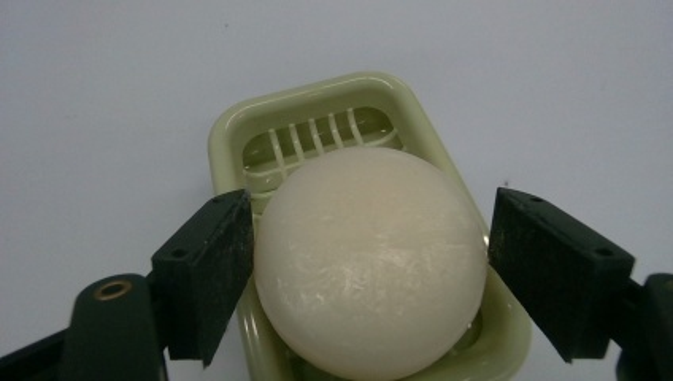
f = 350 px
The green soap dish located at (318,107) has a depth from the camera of 6 inches.
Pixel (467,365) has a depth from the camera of 4 inches.
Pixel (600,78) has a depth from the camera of 7 inches.
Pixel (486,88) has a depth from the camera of 7 inches.
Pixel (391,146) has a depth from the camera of 6 inches.
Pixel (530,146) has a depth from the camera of 6 inches.
